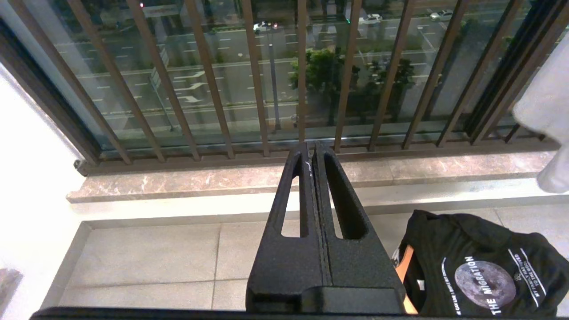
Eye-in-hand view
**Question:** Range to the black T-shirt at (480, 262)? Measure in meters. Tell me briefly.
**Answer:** 0.780 m from the camera.

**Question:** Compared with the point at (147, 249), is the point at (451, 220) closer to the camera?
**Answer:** yes

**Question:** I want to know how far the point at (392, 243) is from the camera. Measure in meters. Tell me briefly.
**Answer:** Approximately 1.142 m.

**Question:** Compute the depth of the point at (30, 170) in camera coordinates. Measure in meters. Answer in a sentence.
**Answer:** That's 0.893 m.

